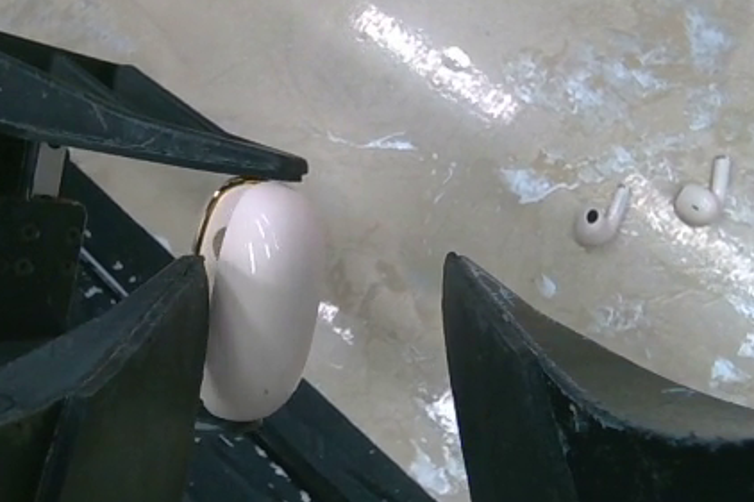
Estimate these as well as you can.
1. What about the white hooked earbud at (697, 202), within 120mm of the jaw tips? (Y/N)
N
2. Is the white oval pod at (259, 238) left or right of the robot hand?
left
